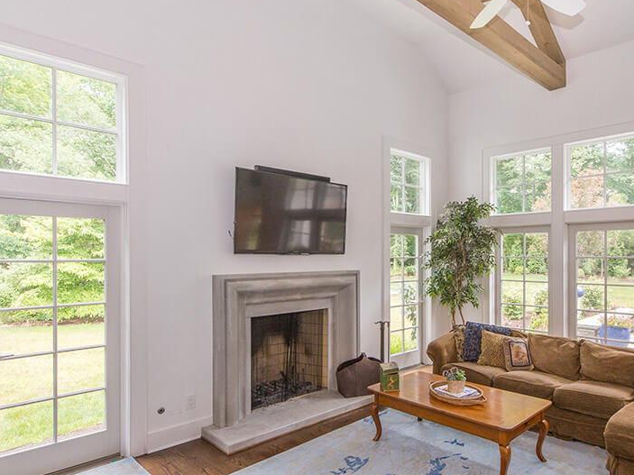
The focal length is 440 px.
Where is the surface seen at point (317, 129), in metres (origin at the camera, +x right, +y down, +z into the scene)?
(0.03, -1.09, 4.52)

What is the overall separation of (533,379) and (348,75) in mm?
3597

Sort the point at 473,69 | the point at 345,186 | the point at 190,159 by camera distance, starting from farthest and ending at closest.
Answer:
the point at 473,69, the point at 345,186, the point at 190,159

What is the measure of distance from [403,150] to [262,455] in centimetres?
380

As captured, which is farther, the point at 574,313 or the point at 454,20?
the point at 574,313

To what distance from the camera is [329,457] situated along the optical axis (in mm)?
3131

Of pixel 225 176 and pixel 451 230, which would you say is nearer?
pixel 225 176

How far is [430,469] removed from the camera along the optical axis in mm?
2886

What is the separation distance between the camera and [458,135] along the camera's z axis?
5.94m

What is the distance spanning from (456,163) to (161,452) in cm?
485

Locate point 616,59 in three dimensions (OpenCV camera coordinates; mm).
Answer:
(3206, -1908, 4471)

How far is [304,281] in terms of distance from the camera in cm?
423

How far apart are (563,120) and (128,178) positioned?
4568mm

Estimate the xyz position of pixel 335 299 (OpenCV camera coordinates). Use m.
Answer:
(0.21, 0.67, 4.59)

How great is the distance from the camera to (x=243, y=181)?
3776 millimetres

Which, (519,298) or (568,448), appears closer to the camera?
(568,448)

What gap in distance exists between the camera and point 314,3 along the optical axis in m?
4.52

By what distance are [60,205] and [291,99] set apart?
2184 millimetres

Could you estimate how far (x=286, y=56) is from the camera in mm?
4296

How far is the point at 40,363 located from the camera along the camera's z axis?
3.08 meters

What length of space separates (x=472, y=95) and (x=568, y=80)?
1.25 metres

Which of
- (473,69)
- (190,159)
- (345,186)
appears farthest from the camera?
(473,69)

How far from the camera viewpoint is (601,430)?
3069 mm
